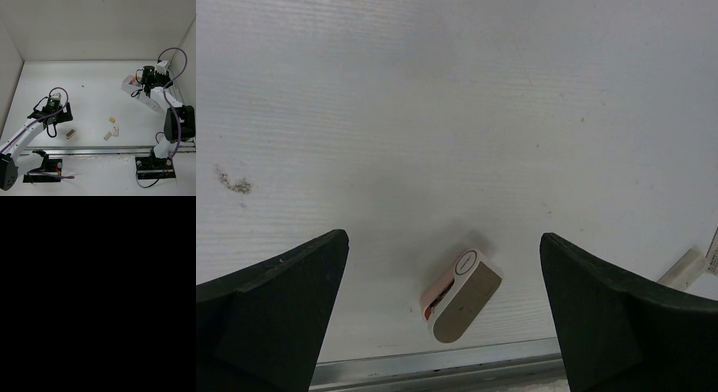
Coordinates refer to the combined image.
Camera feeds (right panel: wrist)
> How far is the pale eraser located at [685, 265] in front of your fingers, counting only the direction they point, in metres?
About 0.060 metres.
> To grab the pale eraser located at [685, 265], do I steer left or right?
I'd say right.
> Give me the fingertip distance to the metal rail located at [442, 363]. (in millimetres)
Roughly 172 millimetres.
